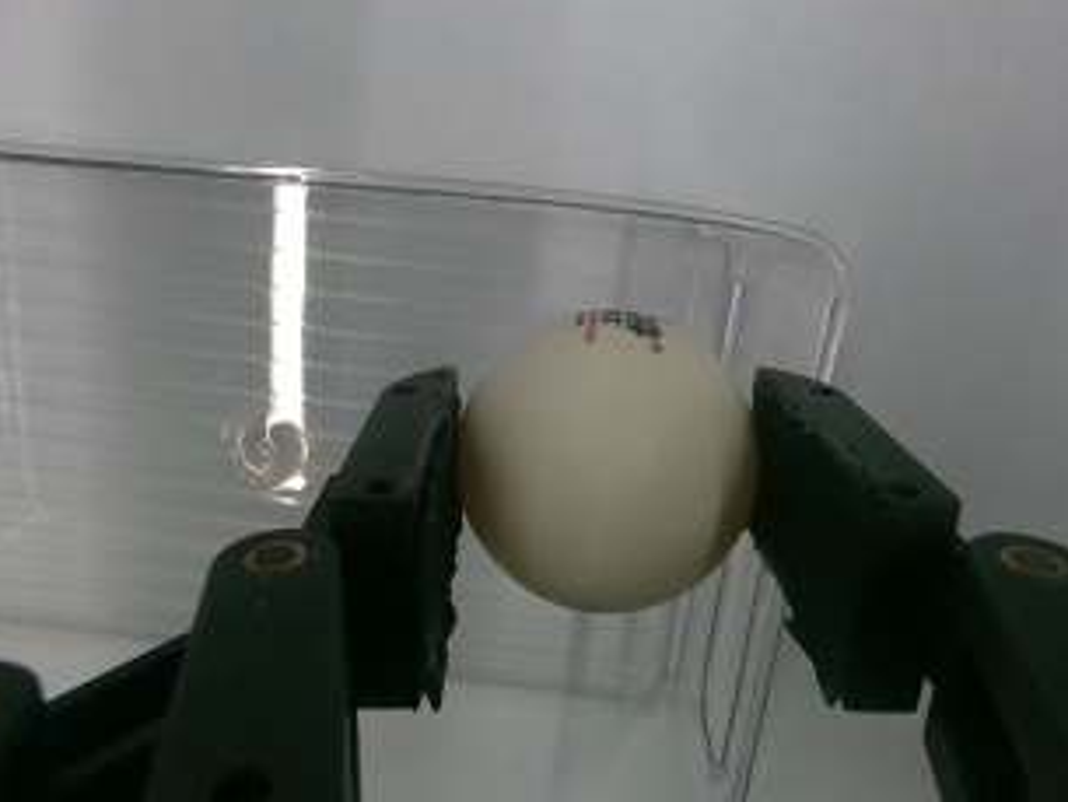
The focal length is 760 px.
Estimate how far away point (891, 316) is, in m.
0.208
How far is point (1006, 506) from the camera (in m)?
0.222
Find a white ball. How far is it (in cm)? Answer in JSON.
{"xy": [607, 439], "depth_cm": 7.7}
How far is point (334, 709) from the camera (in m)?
0.050
